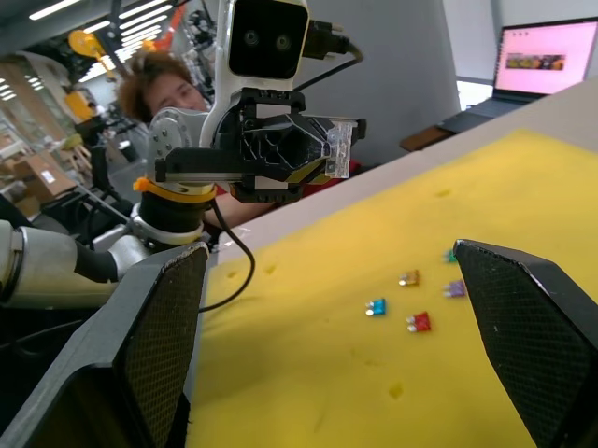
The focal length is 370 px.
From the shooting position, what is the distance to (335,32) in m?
0.219

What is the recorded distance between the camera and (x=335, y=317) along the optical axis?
0.368 meters

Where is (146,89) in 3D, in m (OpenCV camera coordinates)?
(-0.378, -0.332, 0.883)

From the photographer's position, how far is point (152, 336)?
0.221ft

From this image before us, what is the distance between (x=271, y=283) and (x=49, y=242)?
234mm

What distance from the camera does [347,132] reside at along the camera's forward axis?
0.425 ft

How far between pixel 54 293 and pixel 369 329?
0.906 feet

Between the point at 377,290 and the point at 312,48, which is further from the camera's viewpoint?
the point at 377,290

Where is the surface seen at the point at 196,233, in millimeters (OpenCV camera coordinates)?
(-101, 8, 355)

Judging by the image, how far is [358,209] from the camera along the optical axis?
0.523 meters

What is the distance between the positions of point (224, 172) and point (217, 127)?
36 mm

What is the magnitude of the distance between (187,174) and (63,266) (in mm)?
200

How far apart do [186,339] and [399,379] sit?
0.246 metres

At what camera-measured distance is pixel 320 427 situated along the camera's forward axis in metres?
0.278

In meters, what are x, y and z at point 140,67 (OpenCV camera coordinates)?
(-0.388, -0.381, 0.874)

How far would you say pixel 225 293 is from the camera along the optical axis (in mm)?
471

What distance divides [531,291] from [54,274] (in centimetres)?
34.6

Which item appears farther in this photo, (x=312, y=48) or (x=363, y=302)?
(x=363, y=302)

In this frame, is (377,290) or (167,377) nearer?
(167,377)

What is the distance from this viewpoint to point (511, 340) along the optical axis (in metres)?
0.079

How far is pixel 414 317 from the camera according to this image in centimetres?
33.1

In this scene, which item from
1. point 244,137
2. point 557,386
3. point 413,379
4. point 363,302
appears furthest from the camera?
point 363,302

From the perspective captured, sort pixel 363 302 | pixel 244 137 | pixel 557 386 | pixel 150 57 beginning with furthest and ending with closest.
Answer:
pixel 150 57 → pixel 363 302 → pixel 244 137 → pixel 557 386
